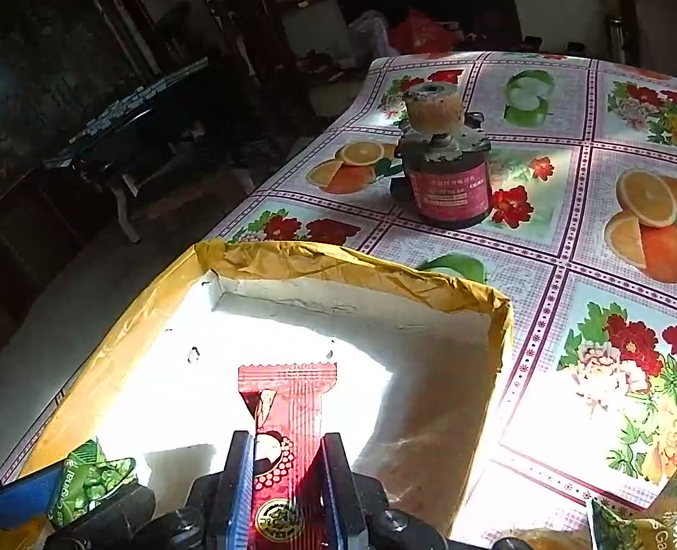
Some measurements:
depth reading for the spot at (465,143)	22.5 centimeters.
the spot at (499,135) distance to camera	30.4 centimeters.
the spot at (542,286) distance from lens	20.1 centimeters.
